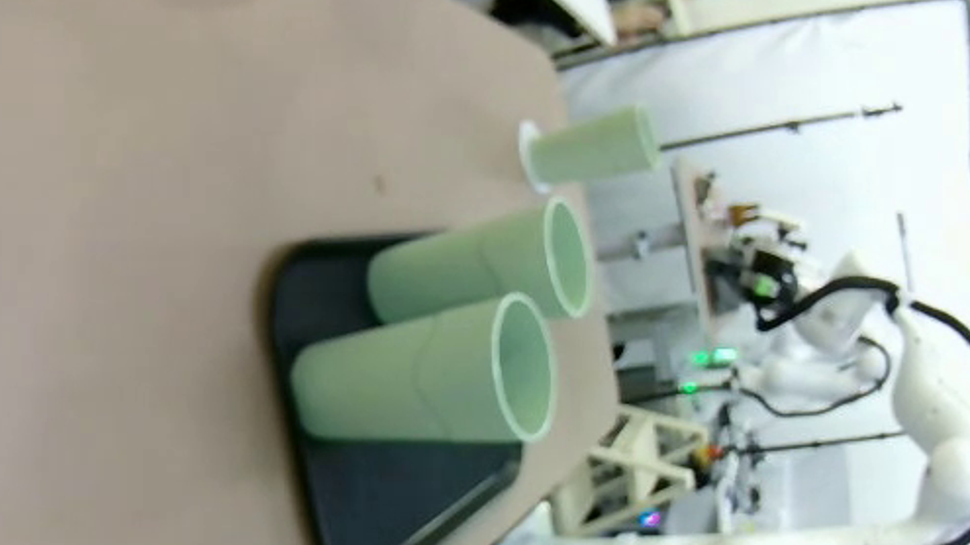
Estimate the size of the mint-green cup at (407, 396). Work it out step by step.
Physical span ≈ 16.9 cm
Opposite edges: (302, 422), (553, 360)
Span in the image = √((553 − 302)² + (422 − 360)²) = 259 px
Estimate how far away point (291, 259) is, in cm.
48.0
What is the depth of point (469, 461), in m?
0.67
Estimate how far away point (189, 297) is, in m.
0.41
